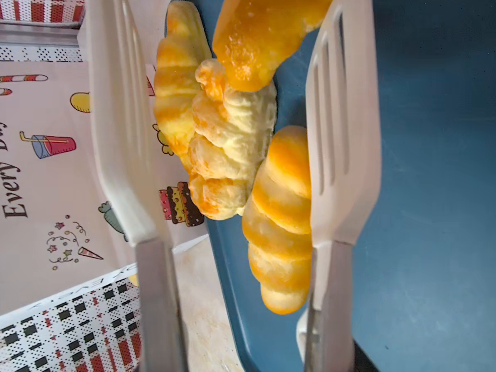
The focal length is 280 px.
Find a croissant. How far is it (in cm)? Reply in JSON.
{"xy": [277, 231], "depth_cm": 17.6}
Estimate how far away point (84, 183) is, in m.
0.251
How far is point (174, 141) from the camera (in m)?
0.244
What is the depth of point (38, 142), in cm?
24.2
